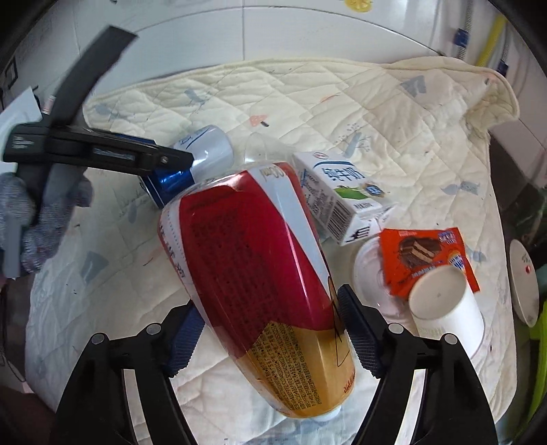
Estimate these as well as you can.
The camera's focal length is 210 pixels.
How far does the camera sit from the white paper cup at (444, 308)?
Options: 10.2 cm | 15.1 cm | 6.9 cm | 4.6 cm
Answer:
10.2 cm
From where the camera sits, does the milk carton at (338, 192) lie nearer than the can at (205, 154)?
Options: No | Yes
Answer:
Yes
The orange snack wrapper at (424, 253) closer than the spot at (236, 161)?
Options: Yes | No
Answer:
Yes
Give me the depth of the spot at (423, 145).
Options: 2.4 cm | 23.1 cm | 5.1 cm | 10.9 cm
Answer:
23.1 cm
